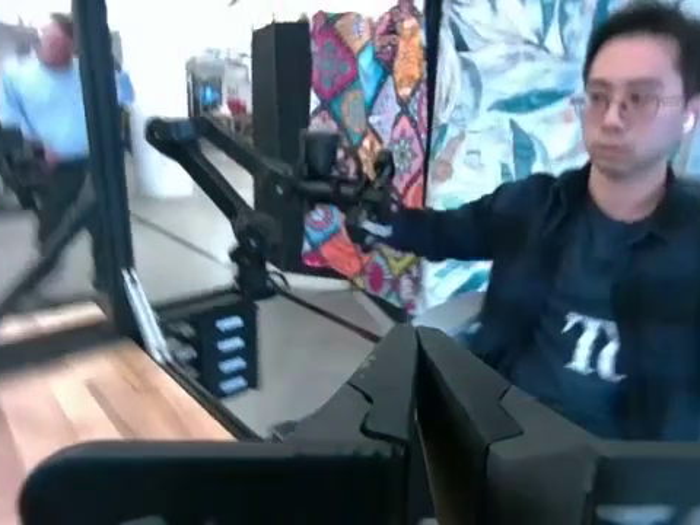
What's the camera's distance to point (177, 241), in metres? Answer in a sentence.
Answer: From the viewpoint of this photo, point (177, 241) is 3.927 metres away.
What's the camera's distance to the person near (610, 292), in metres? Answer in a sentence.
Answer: From the viewpoint of this photo, the person near (610, 292) is 0.628 metres away.
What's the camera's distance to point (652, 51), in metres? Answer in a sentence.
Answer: From the viewpoint of this photo, point (652, 51) is 0.538 metres away.
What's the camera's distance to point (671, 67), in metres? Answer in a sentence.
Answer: From the viewpoint of this photo, point (671, 67) is 0.534 metres away.
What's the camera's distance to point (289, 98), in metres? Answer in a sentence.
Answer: From the viewpoint of this photo, point (289, 98) is 2.959 metres away.
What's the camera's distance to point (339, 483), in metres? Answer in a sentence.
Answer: From the viewpoint of this photo, point (339, 483) is 0.035 metres away.
